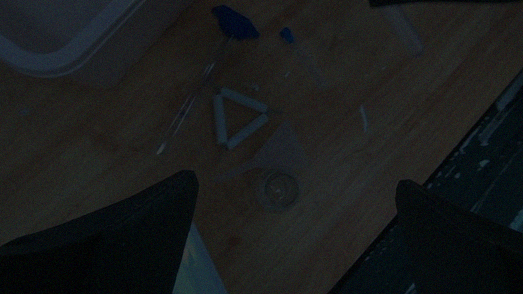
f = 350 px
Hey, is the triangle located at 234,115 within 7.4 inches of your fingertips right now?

no

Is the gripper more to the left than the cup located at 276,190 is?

no

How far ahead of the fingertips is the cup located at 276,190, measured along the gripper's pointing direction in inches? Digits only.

4.5

